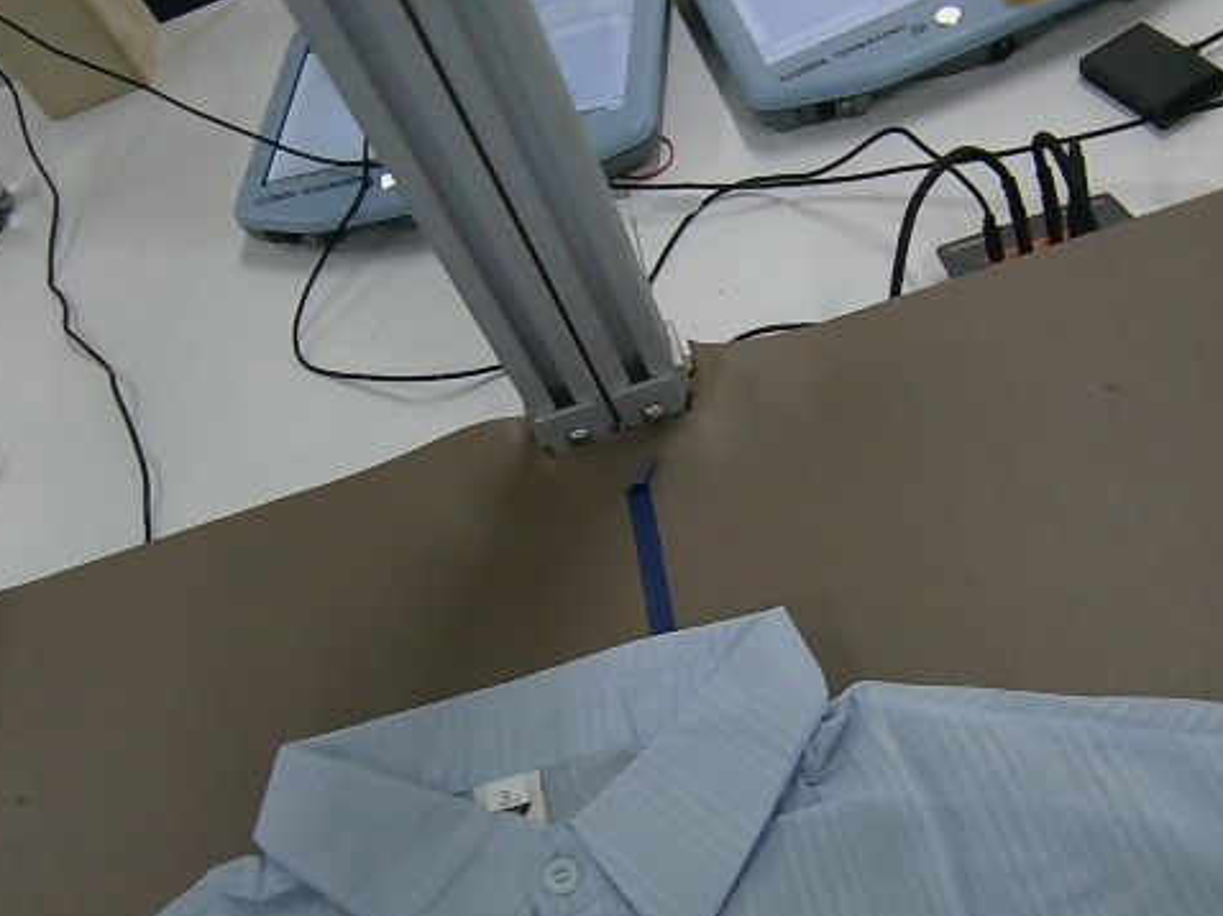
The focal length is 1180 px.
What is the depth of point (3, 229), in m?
0.92
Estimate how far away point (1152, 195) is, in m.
0.62
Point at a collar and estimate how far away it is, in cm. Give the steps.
Position in the image: (372, 822)
Opposite edges: (330, 899), (796, 760)
Size in pixels = √((796 − 330)² + (899 − 760)²) = 486 px
Physical size ≈ 17.1 cm
Depth = focal length × physical size / size in pixels = 1180 × 17.1 / 486 = 41.5 cm
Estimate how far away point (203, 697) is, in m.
0.48
